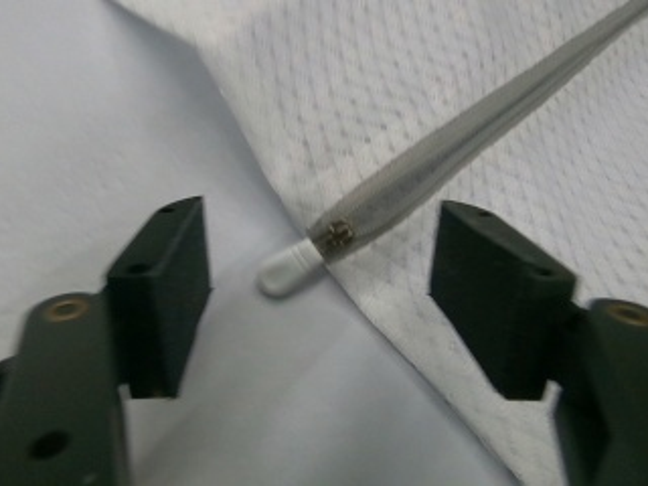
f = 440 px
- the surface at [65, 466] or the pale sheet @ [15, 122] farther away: pale sheet @ [15, 122]
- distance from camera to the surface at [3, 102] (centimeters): 13.0
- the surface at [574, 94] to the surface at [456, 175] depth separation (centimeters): 2.8
